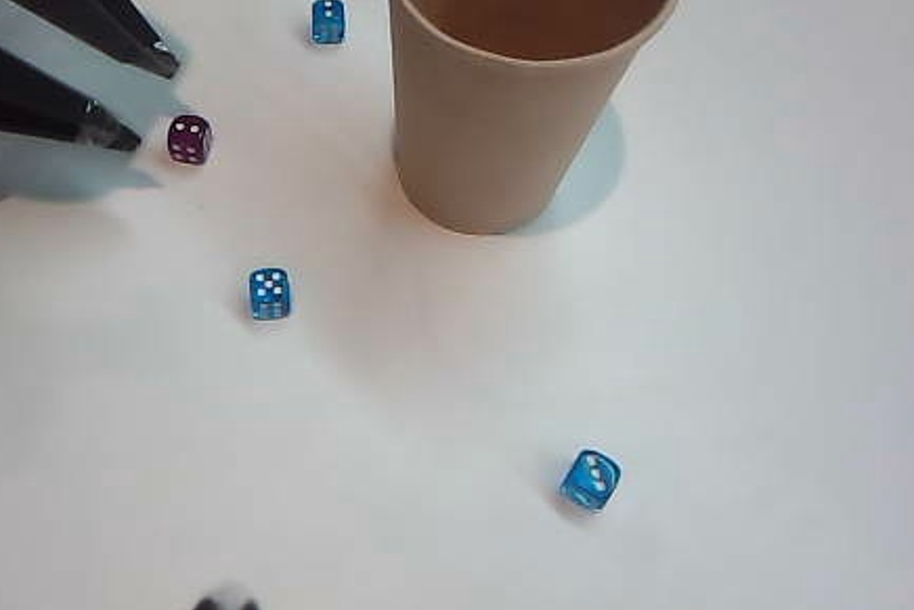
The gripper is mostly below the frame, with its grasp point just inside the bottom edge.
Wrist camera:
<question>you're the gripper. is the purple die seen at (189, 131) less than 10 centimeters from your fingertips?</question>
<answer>nope</answer>
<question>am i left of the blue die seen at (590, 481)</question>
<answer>yep</answer>
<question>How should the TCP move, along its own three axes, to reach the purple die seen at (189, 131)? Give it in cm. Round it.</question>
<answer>left: 4 centimeters, down: 5 centimeters, forward: 22 centimeters</answer>
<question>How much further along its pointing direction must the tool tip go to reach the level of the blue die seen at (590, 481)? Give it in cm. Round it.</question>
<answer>12 centimeters</answer>
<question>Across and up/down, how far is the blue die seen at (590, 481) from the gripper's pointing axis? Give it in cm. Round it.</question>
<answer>right: 8 centimeters, down: 10 centimeters</answer>
